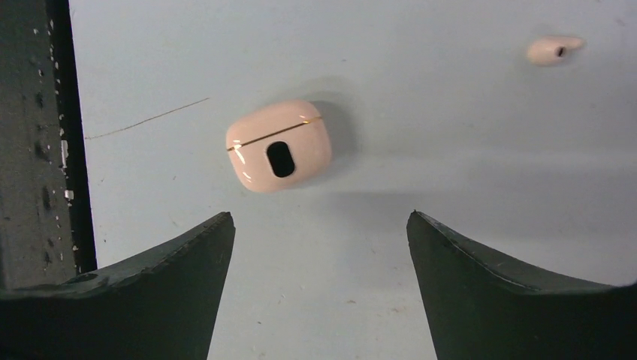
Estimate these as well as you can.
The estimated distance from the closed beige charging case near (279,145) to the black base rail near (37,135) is 14.0 centimeters.
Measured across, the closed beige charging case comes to 5.2 centimeters.
